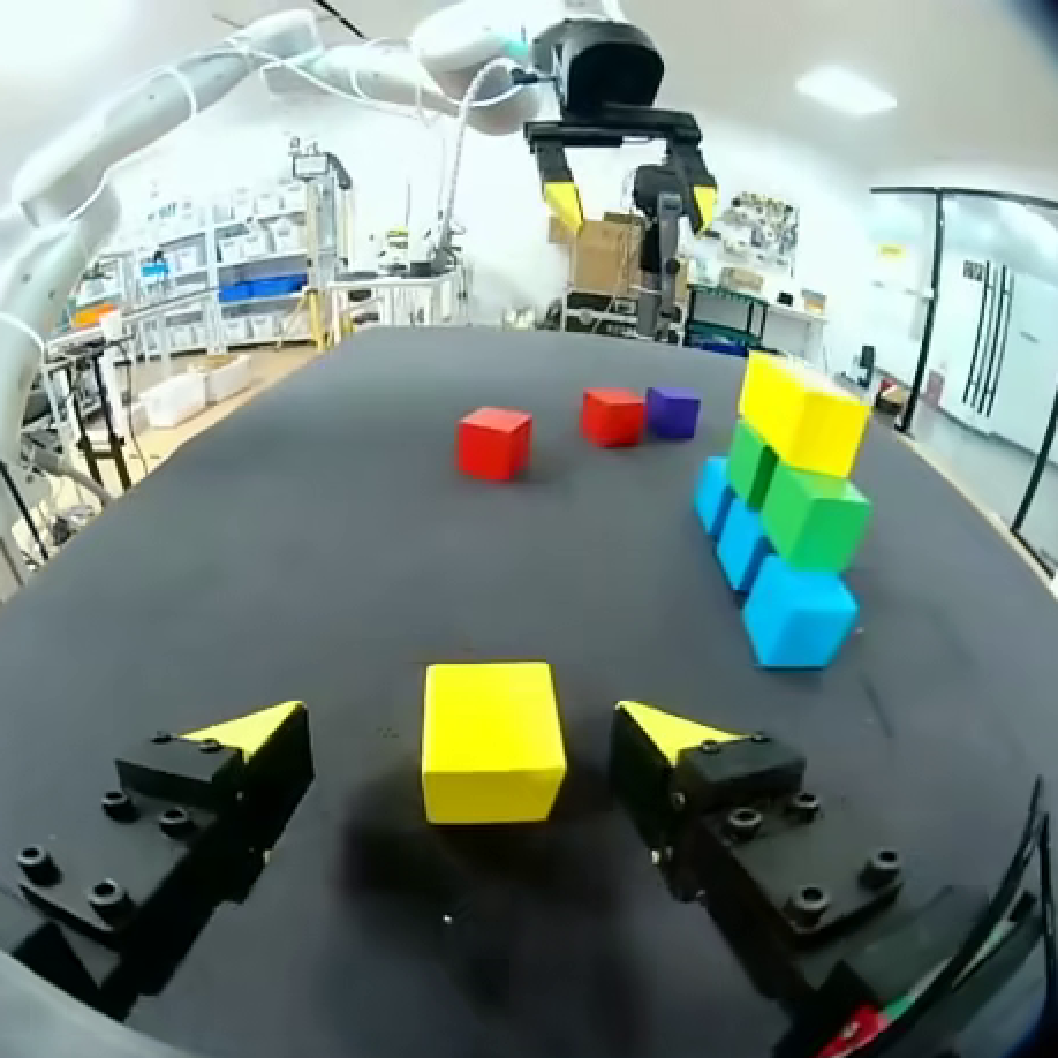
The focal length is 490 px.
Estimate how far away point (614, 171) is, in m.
3.059
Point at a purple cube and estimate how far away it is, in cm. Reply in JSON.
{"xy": [671, 404], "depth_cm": 31.0}
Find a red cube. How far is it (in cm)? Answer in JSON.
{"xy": [492, 436], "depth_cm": 24.6}
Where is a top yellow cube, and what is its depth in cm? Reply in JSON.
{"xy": [810, 420], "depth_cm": 13.7}
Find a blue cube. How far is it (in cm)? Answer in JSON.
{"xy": [798, 611], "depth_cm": 13.4}
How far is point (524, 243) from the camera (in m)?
3.512
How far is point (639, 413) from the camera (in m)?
0.296
